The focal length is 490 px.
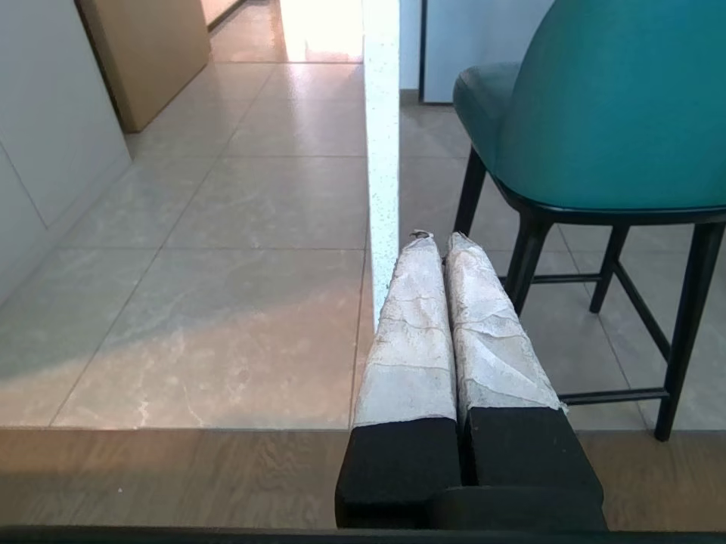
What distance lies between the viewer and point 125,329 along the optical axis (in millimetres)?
1253

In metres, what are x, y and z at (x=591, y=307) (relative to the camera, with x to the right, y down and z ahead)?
(0.594, 0.092, 1.228)

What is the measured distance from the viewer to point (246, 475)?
3.079 feet

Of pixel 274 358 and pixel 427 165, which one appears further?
pixel 427 165

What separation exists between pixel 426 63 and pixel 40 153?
5.078ft

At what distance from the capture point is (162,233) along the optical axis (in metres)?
1.578

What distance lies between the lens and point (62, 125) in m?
1.575

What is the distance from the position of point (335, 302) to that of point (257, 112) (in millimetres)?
1381

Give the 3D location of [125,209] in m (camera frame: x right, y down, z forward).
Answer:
(-0.788, -0.207, 1.696)

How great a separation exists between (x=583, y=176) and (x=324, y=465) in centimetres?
70.4

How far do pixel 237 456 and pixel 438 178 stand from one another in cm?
122.2

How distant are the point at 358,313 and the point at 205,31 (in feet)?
7.556

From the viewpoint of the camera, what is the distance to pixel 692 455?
0.920m

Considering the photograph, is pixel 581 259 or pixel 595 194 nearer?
pixel 595 194

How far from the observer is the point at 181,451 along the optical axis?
0.982 m

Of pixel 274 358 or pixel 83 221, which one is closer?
pixel 274 358

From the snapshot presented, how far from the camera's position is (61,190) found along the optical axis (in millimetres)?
1565

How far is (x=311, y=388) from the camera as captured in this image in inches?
42.90

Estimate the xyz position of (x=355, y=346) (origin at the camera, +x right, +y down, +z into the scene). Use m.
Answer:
(-0.013, 0.180, 1.181)

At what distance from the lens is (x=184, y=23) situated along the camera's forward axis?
8.458ft

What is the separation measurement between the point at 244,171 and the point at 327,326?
0.903m

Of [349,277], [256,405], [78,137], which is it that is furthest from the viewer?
[78,137]

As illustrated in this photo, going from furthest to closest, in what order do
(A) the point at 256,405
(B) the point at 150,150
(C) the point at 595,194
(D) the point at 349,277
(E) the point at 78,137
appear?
(B) the point at 150,150
(E) the point at 78,137
(D) the point at 349,277
(A) the point at 256,405
(C) the point at 595,194
